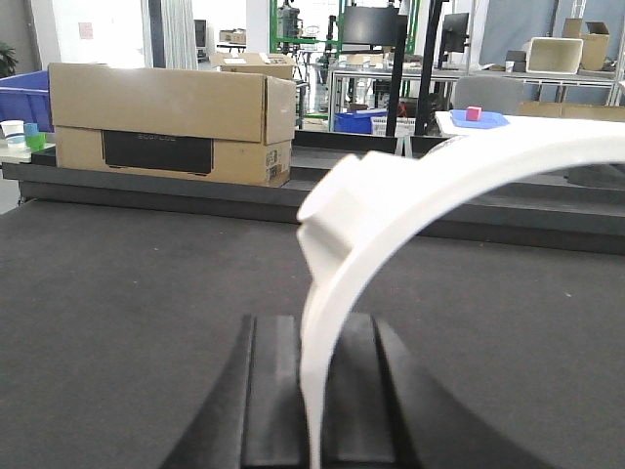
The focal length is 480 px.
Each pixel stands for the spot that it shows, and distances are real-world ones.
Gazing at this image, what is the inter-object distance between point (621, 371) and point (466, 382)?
19.8 centimetres

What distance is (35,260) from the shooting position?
828 mm

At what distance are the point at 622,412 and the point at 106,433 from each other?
1.804 feet

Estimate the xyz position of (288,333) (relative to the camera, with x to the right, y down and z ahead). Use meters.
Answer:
(-0.005, 0.023, 0.099)

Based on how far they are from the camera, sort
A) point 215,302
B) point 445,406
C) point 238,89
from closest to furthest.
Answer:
point 445,406, point 215,302, point 238,89

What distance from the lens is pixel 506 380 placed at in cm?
58.3

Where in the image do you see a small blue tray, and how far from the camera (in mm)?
(474, 119), 2136 mm

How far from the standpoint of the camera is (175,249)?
876 millimetres

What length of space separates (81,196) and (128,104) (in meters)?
0.235

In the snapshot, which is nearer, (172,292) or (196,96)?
(172,292)

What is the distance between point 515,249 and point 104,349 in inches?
27.93

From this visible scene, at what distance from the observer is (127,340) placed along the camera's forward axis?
634 millimetres

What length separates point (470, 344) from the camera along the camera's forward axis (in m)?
0.645

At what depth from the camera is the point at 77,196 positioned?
1060 mm

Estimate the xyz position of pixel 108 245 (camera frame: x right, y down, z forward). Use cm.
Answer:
(-36.7, 4.8, 88.5)

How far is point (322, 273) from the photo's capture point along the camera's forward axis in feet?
0.303

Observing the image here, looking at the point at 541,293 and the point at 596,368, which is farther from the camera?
the point at 541,293

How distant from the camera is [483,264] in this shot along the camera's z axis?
0.849 meters
